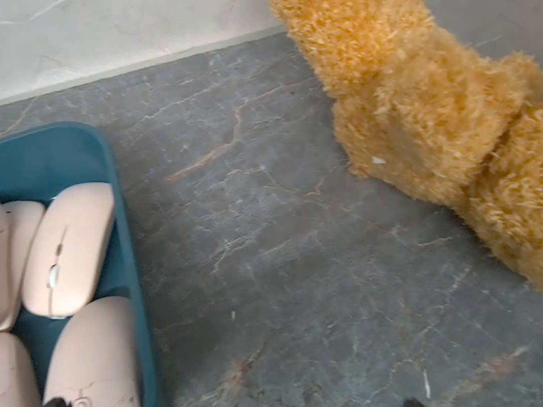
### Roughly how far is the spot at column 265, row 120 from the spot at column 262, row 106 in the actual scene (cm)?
1.9

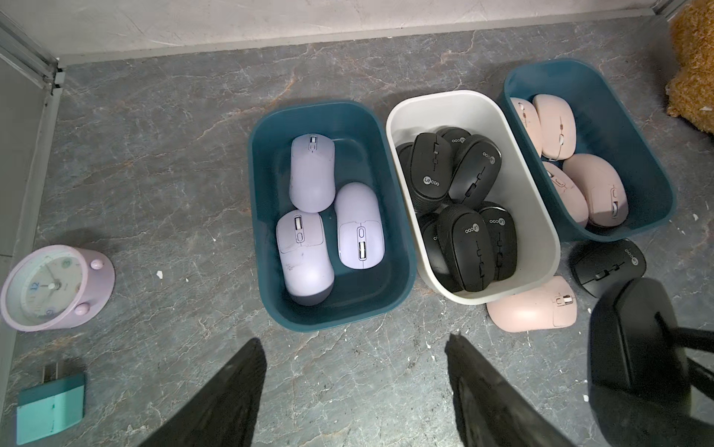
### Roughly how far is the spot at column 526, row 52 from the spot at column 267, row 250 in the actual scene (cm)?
54.4

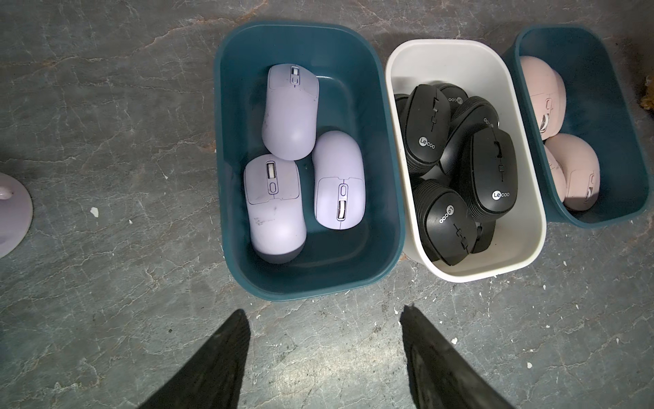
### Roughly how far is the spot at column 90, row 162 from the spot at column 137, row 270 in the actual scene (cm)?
11.6

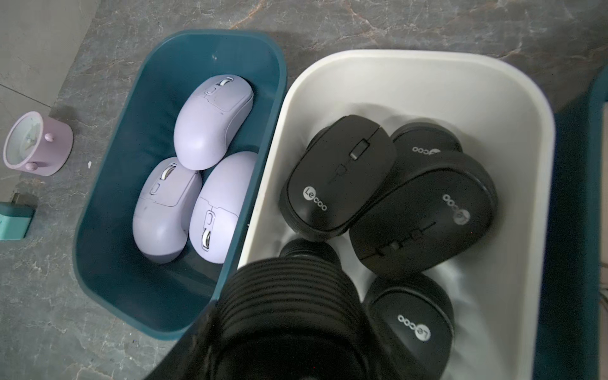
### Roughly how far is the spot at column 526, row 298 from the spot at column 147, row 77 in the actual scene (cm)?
33.0

